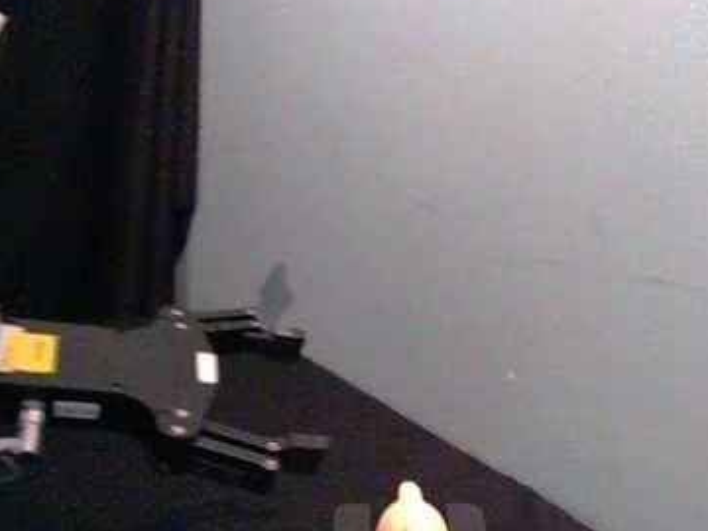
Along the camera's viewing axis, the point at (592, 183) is 52.1 cm out.
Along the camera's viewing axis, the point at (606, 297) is 51.6 cm out.
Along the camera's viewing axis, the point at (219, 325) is 39.6 cm out.
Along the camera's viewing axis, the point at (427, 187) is 65.0 cm out.
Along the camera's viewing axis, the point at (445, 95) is 62.9 cm out.
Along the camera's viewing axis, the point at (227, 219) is 92.2 cm out.
